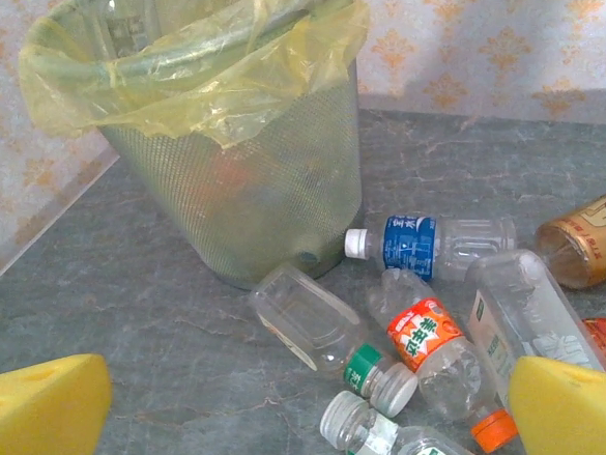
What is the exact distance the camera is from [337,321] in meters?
0.35

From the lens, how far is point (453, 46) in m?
0.52

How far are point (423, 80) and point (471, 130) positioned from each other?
99 mm

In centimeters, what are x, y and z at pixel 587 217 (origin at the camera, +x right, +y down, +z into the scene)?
(25.1, -0.9, 35.0)

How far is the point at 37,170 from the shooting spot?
663mm

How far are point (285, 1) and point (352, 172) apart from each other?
0.650ft

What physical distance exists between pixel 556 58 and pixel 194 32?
460 millimetres

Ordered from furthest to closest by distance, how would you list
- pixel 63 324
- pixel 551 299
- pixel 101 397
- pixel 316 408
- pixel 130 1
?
pixel 63 324
pixel 130 1
pixel 316 408
pixel 551 299
pixel 101 397

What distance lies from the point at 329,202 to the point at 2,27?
0.57 metres

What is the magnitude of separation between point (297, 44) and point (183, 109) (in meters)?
0.08

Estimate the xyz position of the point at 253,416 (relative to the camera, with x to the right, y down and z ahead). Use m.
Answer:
(-0.044, 0.168, 0.362)

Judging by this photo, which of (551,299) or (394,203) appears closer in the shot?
(551,299)

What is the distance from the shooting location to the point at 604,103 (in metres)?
0.49

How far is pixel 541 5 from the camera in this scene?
0.45 m

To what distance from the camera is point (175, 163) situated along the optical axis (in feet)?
1.00

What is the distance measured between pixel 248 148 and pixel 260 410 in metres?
0.23

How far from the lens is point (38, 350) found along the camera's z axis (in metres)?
0.46

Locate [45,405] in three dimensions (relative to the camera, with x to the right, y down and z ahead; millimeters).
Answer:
(-46, 32, 73)

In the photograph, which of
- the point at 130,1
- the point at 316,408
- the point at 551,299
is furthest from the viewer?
the point at 130,1

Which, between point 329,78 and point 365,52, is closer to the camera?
point 329,78

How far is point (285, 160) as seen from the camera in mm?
307

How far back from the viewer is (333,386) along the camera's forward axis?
36.5 cm

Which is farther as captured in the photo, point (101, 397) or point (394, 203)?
point (394, 203)
